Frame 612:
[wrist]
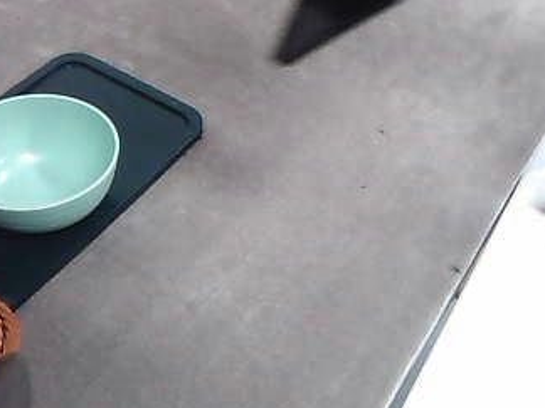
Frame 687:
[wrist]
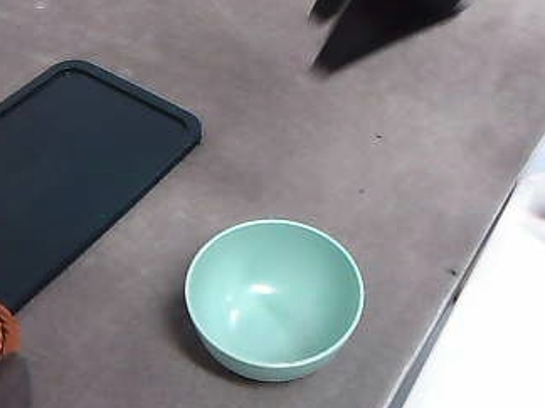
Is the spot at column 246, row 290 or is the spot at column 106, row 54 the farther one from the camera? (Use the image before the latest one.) the spot at column 106, row 54
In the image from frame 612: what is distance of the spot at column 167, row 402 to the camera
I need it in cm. 50.9 centimetres
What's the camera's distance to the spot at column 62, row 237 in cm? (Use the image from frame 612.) 58.9 centimetres
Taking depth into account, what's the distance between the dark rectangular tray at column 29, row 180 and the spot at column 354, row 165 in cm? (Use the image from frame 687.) 27.2 centimetres
